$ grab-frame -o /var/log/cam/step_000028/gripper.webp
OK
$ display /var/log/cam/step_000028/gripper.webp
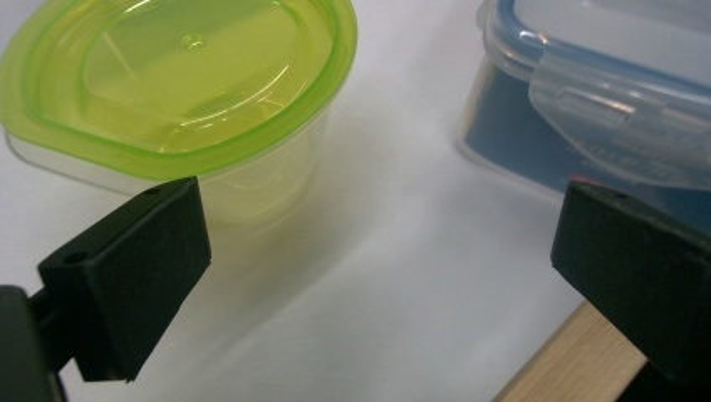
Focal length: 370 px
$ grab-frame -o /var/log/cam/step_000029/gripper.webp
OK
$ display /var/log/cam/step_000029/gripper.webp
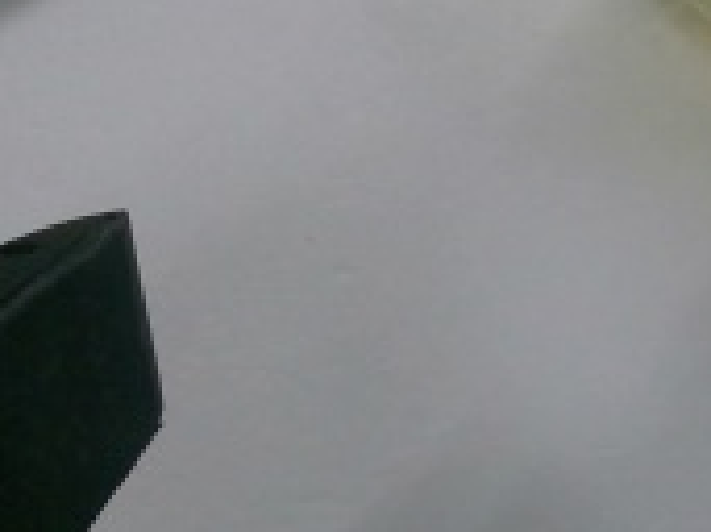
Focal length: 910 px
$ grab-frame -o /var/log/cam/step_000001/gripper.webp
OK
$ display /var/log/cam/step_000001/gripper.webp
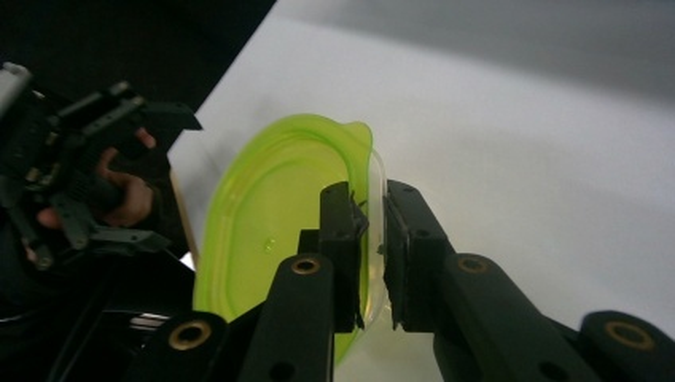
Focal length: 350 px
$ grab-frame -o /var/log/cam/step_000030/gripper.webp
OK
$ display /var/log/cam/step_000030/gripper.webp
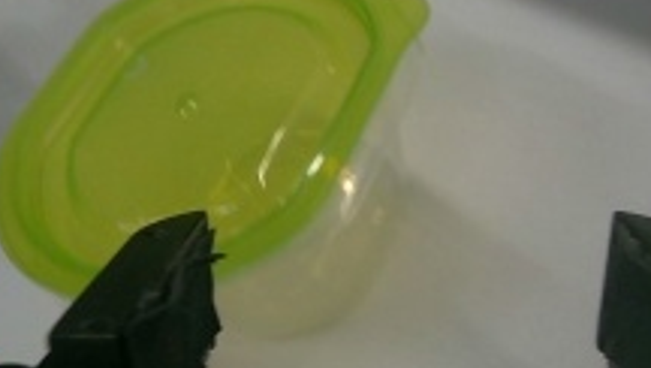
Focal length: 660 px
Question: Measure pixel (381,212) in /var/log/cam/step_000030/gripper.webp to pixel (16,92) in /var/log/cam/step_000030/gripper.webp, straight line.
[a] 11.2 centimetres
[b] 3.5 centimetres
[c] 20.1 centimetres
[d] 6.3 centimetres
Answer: [c] 20.1 centimetres

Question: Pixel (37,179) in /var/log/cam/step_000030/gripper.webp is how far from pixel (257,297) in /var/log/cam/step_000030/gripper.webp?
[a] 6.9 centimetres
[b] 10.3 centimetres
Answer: [a] 6.9 centimetres

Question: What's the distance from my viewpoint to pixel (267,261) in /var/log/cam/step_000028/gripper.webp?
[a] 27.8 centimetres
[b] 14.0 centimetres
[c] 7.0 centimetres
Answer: [b] 14.0 centimetres

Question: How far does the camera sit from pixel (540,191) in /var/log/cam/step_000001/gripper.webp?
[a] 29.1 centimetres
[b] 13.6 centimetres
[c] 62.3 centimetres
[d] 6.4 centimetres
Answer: [b] 13.6 centimetres

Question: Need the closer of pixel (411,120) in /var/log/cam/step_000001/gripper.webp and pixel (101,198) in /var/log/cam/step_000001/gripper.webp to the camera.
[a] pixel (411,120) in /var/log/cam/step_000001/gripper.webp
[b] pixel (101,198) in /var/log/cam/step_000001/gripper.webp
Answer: [a] pixel (411,120) in /var/log/cam/step_000001/gripper.webp

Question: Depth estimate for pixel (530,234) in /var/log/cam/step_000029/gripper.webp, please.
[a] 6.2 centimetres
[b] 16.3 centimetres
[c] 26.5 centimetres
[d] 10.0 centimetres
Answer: [b] 16.3 centimetres

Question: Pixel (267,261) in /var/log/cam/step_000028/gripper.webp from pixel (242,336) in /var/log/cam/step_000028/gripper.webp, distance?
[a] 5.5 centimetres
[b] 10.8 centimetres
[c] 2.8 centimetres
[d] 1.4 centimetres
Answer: [c] 2.8 centimetres

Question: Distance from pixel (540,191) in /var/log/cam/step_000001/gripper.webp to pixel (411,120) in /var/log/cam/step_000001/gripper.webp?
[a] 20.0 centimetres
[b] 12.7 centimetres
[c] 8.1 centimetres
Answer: [c] 8.1 centimetres

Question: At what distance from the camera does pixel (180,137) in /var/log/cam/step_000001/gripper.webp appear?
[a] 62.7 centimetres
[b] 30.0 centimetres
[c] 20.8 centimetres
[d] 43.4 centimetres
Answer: [d] 43.4 centimetres

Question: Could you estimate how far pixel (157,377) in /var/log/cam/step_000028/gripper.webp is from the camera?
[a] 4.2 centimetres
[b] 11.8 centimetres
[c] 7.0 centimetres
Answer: [b] 11.8 centimetres

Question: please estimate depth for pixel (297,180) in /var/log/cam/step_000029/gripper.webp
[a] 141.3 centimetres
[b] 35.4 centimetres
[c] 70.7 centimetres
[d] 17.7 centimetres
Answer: [d] 17.7 centimetres

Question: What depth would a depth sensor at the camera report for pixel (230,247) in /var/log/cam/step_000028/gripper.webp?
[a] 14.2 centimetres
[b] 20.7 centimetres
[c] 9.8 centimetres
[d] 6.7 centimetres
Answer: [a] 14.2 centimetres

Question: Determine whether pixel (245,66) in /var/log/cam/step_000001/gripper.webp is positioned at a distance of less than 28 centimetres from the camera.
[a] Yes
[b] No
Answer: [b] No

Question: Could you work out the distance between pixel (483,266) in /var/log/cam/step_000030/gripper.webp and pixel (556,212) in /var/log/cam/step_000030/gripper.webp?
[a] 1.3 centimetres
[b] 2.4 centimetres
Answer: [b] 2.4 centimetres

